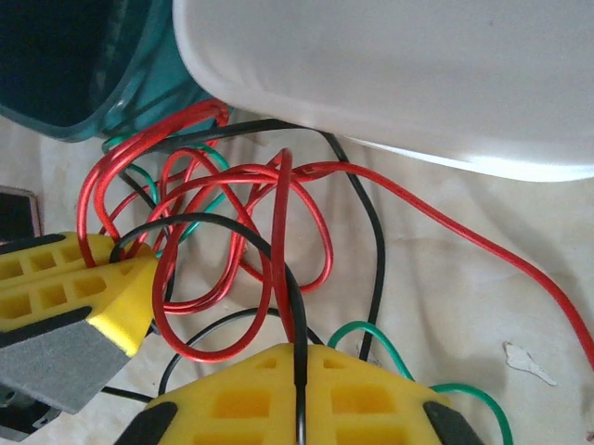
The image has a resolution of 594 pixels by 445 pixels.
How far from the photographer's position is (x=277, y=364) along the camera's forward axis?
0.259 ft

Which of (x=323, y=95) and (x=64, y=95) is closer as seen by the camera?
(x=323, y=95)

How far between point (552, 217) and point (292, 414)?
104 millimetres

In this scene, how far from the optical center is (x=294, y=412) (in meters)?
0.062

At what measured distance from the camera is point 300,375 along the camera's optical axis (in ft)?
0.247

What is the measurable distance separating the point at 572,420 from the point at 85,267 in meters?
0.173

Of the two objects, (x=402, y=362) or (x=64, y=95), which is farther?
(x=64, y=95)

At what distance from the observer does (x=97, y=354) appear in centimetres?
13.5

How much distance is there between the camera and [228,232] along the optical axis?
0.184m

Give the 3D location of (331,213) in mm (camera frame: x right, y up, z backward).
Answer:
(15, 5, -156)

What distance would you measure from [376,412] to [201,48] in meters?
0.115

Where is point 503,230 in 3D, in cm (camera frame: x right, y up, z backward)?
(6.9, -0.1, -12.2)

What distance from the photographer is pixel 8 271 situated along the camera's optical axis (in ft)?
0.450

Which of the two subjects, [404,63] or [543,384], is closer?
[543,384]

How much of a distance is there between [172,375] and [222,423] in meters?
0.152

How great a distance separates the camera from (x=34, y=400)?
5.63 inches

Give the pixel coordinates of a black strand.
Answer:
[291, 297]

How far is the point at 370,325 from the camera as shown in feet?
0.454
